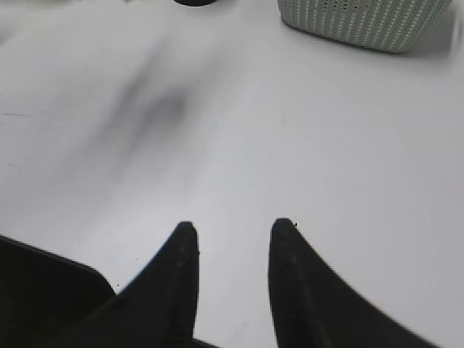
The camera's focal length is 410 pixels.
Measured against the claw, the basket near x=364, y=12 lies right.
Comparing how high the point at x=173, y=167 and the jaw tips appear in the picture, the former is higher.
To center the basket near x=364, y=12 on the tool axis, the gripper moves 5.6in right and 1.7in up.
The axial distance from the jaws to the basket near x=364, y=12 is 14.2in.
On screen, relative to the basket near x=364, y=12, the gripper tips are lower.
